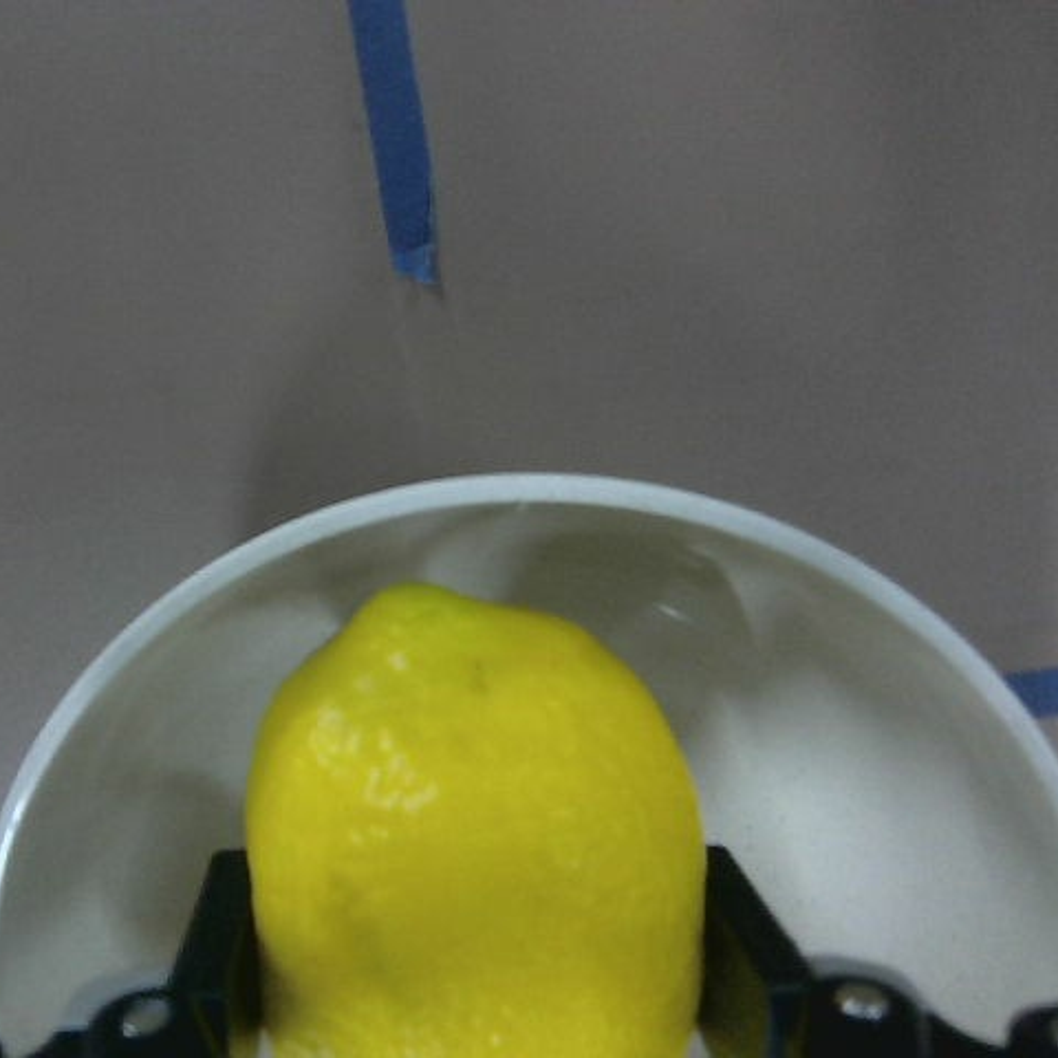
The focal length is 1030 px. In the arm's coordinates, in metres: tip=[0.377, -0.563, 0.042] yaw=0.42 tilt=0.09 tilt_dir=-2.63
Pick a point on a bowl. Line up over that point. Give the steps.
Bowl: pixel (900, 810)
Where the gripper would land: (467, 898)
Offset right in the picture ≈ 0.073 m
Offset up in the picture ≈ 0.008 m
Picture right, in the arm's axes = (cos(yaw), sin(yaw)) = (cos(0.42), sin(0.42)) = (0.913, 0.408)
Picture up, in the arm's axes = (-sin(yaw), cos(yaw)) = (-0.408, 0.913)
Move = offset right × picture right + offset up × picture up = 0.073 × (0.913, 0.408) + 0.008 × (-0.408, 0.913) = (0.063, 0.037) m
Goal = tip + move = (0.377, -0.563) + (0.063, 0.037) = (0.440, -0.526) m
Distance to move = √(0.063² + 0.037²) = 0.073 m
Lined up to begin with (within 0.02 m)? 0.073 ≥ 0.02, so no
